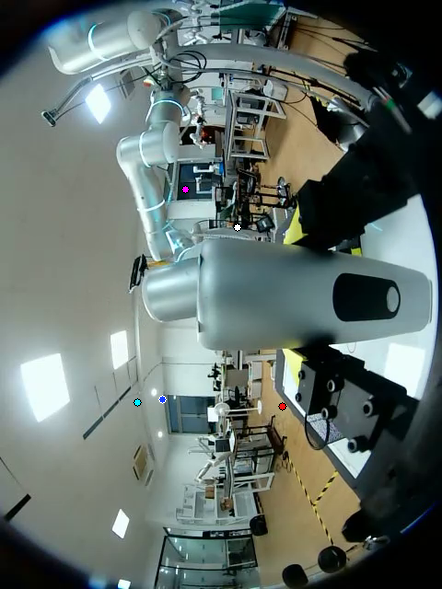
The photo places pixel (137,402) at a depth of 345 cm.
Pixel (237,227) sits 234 cm from the camera.
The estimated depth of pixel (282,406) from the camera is 239 cm.
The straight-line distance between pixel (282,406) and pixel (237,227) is 257 cm.
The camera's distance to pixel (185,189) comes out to 512 cm.
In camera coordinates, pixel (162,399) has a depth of 505 cm.
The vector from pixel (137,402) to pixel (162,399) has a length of 181 cm.
